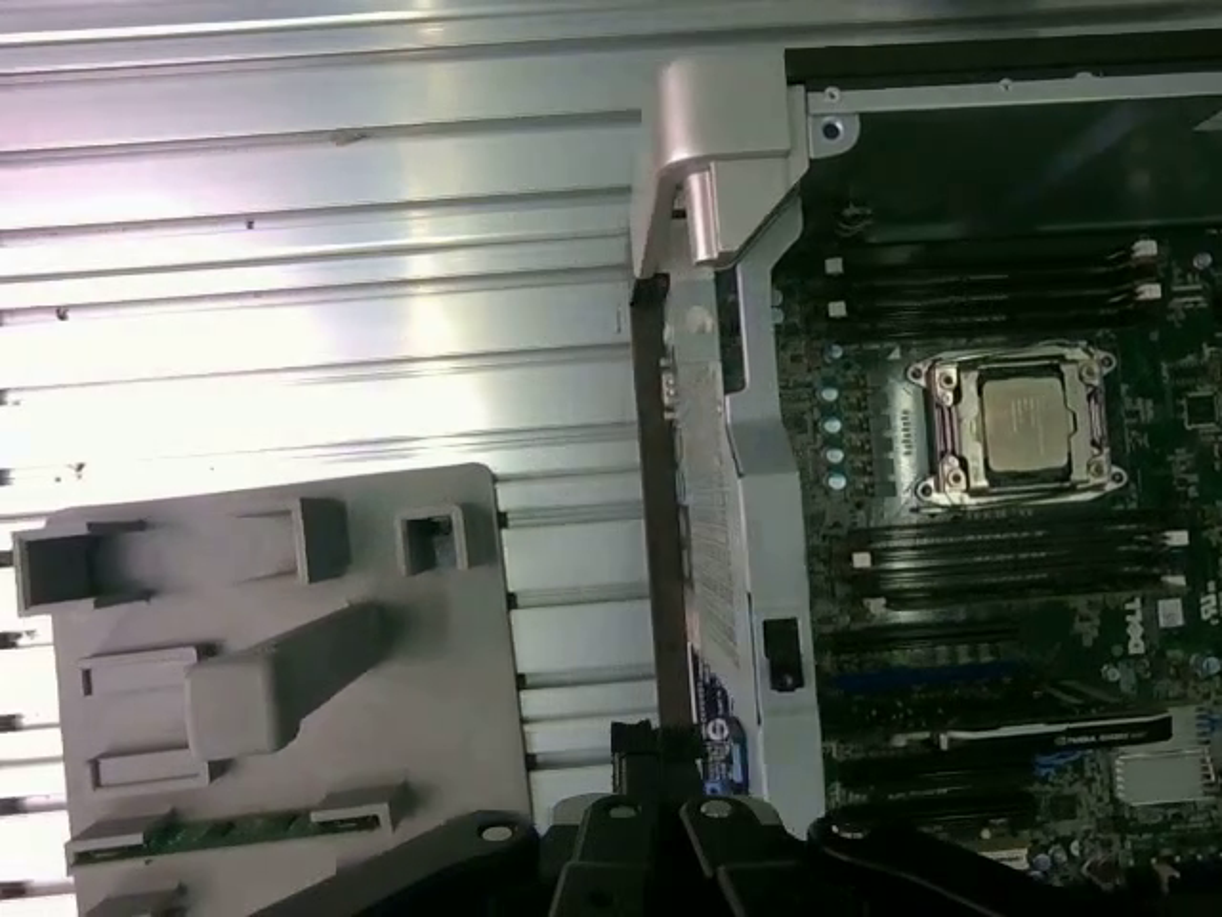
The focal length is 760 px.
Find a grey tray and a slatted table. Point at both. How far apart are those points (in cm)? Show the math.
Grey tray: pixel (459, 633), depth ≈ 36.4 cm
Slatted table: pixel (287, 289), depth ≈ 37.5 cm
Offset across the image ≈ 19.1 cm
Depth offset = 37.5 - 36.4 = 1.1 cm
Straight-line distance = sqrt(offset across the image^2 + depth offset^2) = sqrt(19.1^2 + 1.1^2) = 19.1 cm
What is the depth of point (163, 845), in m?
0.338
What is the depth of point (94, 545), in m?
0.361
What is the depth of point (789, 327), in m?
0.359
